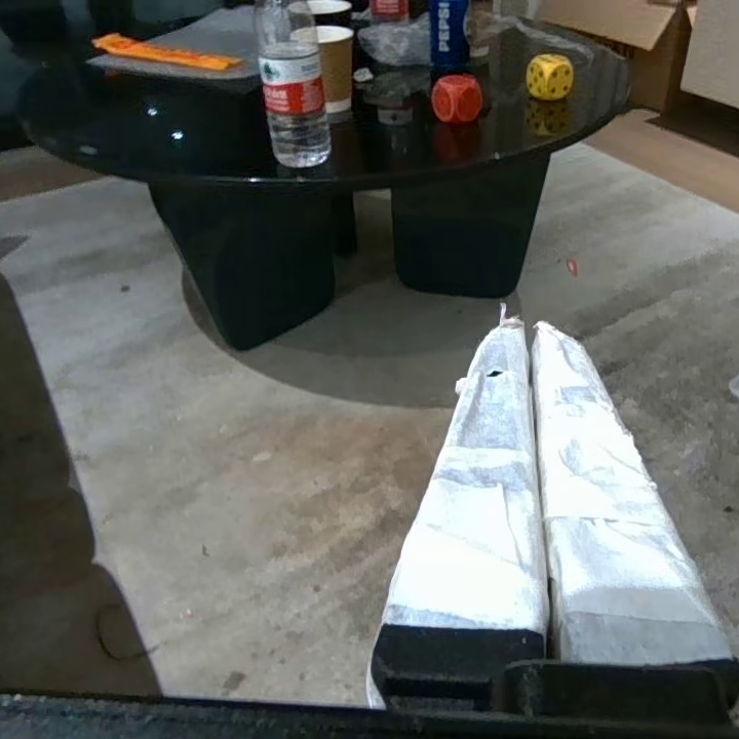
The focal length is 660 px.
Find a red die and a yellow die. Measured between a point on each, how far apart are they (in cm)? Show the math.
Red die: pixel (456, 95), depth ~ 85.8 cm
Yellow die: pixel (551, 68), depth ~ 93.5 cm
Gap across the image ~ 15.4 cm
Depth gap = 93.5 - 85.8 = 7.7 cm
Total distance = sqrt(gap across the image**2 + depth gap**2) = sqrt(15.4**2 + 7.7**2) = 17.2 cm
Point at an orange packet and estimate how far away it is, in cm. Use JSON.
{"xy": [122, 47], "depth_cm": 111.1}
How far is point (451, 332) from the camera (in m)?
1.260
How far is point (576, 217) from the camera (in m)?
1.624
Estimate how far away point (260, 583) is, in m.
0.849
